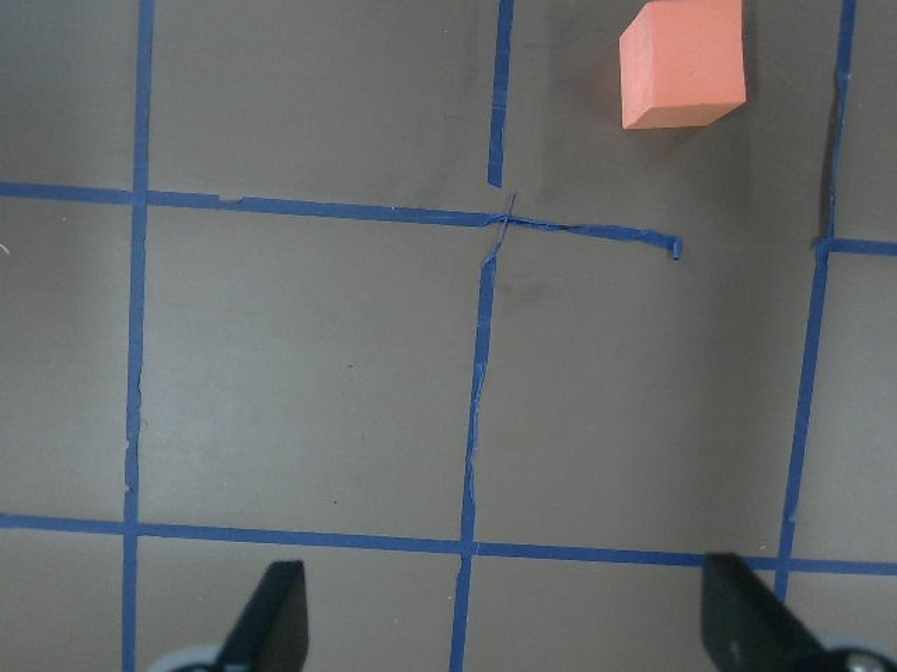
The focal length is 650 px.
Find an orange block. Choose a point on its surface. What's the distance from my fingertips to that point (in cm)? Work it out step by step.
Where the fingertips would meet: at (499, 572), depth ≈ 16.0 cm
Orange block: at (683, 63), depth ≈ 39.2 cm
Ahead = object depth − fingertip depth = 39.2 − 16.0 = 23.2 cm
Right of the fingertips ≈ 12.8 cm
Down from the fingertips ≈ -22.4 cm
Total distance = √(ahead² + right² + down²) = √(23.2² + 12.8² + (-22.4)²) = 34.7 cm
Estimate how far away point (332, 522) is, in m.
0.477
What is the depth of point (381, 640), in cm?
48.7
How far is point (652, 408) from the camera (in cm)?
47.2
